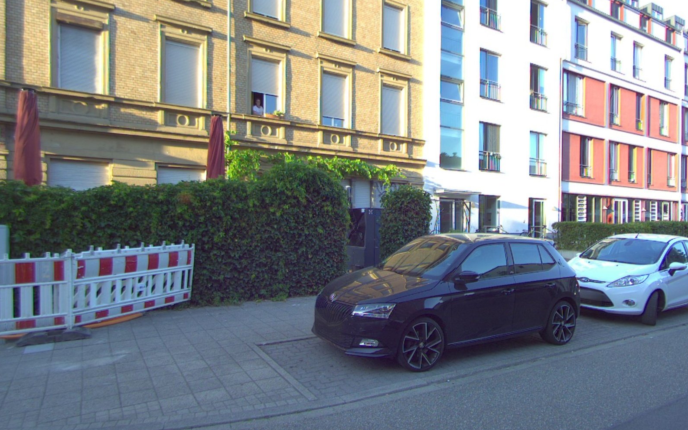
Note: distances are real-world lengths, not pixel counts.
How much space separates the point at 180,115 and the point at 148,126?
46.0 inches

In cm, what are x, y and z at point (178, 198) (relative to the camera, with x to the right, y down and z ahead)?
(-293, -28, 758)

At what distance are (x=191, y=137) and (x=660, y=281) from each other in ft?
43.1

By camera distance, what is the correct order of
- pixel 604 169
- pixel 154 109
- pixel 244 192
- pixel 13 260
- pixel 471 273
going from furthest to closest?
pixel 604 169, pixel 154 109, pixel 244 192, pixel 13 260, pixel 471 273

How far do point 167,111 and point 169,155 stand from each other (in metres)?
1.41

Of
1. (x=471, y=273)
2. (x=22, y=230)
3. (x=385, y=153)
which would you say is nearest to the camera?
(x=471, y=273)

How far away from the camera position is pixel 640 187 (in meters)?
29.6

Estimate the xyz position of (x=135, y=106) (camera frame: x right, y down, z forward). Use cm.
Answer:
(-664, -330, 1368)

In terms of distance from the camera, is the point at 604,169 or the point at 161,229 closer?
the point at 161,229

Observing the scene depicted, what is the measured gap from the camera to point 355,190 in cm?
1805

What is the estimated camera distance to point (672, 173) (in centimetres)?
3191

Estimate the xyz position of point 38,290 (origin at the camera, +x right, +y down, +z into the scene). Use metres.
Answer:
(-3.93, 0.94, 5.53)

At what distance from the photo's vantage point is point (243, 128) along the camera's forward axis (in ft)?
50.3

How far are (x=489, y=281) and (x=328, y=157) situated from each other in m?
12.1

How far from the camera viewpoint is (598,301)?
7304 mm

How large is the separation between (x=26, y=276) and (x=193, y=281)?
264 centimetres

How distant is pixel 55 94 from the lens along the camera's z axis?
41.3ft

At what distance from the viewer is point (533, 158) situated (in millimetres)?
23697

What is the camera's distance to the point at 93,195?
7050 millimetres

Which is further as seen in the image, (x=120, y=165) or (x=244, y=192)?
(x=120, y=165)

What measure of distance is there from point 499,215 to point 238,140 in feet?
45.9

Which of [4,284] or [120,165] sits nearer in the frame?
[4,284]

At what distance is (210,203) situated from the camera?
789 centimetres
